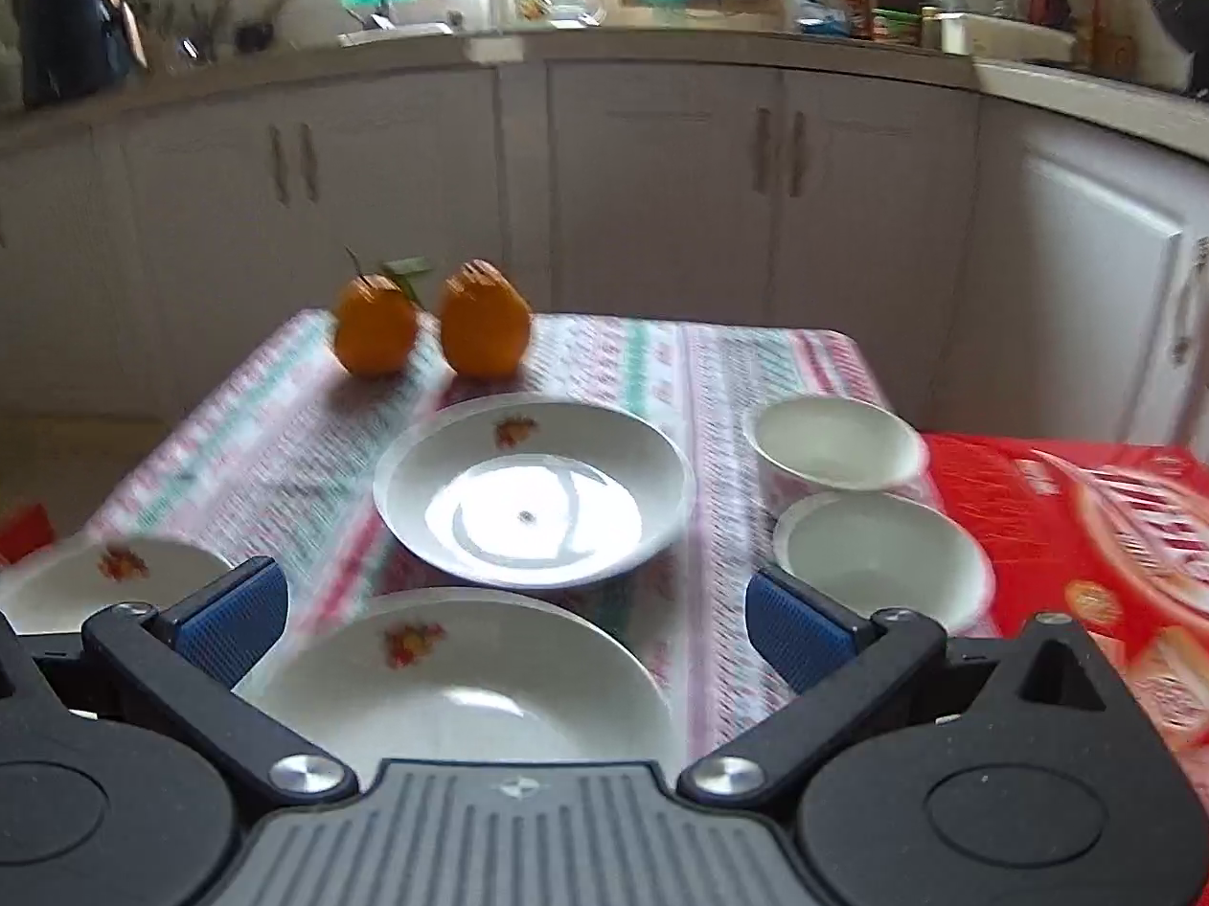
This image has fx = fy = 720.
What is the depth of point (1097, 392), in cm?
70.4
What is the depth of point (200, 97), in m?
1.130
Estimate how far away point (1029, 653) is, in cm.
7.0
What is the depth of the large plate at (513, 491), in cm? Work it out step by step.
Actual size ~ 18.5 cm
Opposite edges: (377, 466), (686, 521)
Size in the image = sqrt((686 - 377)**2 + (521 - 466)**2) = 314 px
Depth = focal length * actual size / size in the image = 720 * 18.5 / 314 = 42.4 cm
